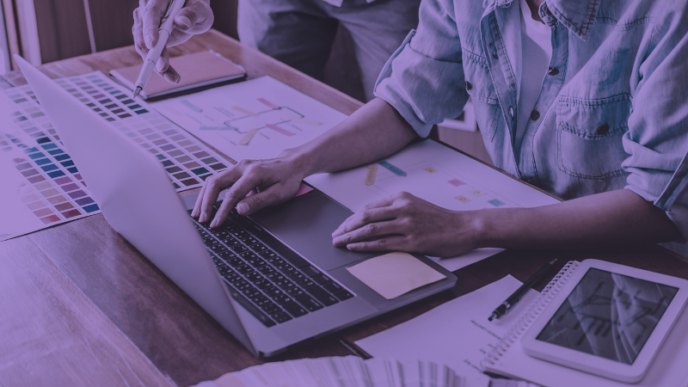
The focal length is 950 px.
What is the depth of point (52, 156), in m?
1.24
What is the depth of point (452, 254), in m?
1.03
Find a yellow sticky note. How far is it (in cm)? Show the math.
Location: (395, 273)
Edges: (347, 269), (445, 276)
Size in pixels = sqrt((445 - 347)^2 + (276 - 269)^2) = 98 px
True size: about 10.2 cm
Distance = focal length * true size / size in pixels = 950 * 10.2 / 98 = 98.9 cm
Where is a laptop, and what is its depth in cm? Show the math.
Location: (231, 259)
Edges: (18, 63), (362, 321)
Size in pixels = sqrt((362 - 18)^2 + (321 - 63)^2) = 430 px
True size: about 42.6 cm
Distance = focal length * true size / size in pixels = 950 * 42.6 / 430 = 94.1 cm
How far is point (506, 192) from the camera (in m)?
1.17
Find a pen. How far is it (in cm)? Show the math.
Location: (520, 291)
Edges: (489, 320), (555, 260)
Size in pixels = sqrt((555 - 489)^2 + (320 - 260)^2) = 89 px
True size: about 8.9 cm
Distance = focal length * true size / size in pixels = 950 * 8.9 / 89 = 95.0 cm
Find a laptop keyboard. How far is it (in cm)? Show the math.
Location: (268, 275)
Edges: (189, 211), (327, 306)
Size in pixels = sqrt((327 - 189)^2 + (306 - 211)^2) = 168 px
True size: about 16.9 cm
Distance = focal length * true size / size in pixels = 950 * 16.9 / 168 = 95.6 cm
